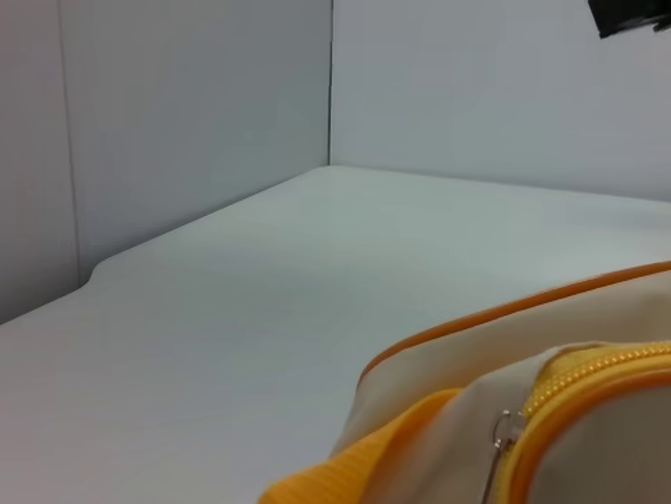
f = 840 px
What's the camera's distance to pixel <104, 209>?
A. 19 cm
B. 61 cm
C. 41 cm
D. 28 cm
=> B.
Would pixel <291, 175> be farther from the viewpoint than pixel <105, 237>?
A. Yes
B. No
=> A.
How far from the camera would you say pixel <336, 72> is?
A. 132 cm
B. 92 cm
=> B.
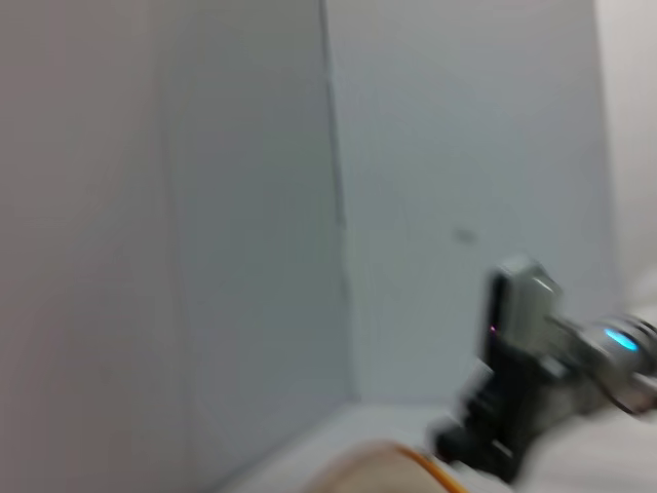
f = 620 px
What's the camera's distance to pixel <473, 168>?
A. 93 cm
B. 57 cm
=> A.
How far from the camera would you say pixel <408, 355> is?
A. 227 cm
B. 98 cm
C. 64 cm
D. 149 cm
=> B.
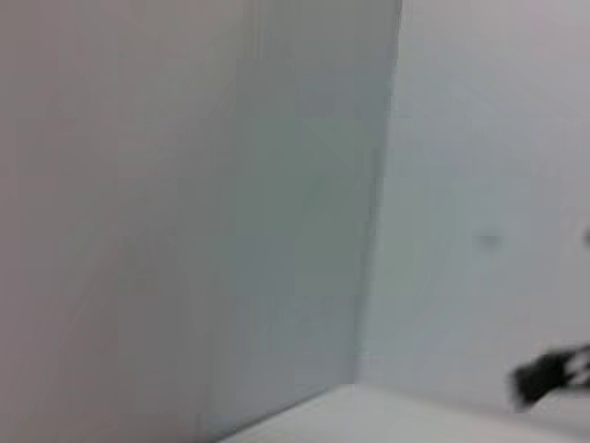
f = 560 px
What's the camera's distance to pixel <246, 341>?
A. 49 cm
B. 69 cm
=> B.
How far from the camera would you say pixel <481, 255> is?
A. 91 cm
B. 49 cm
C. 166 cm
=> A.
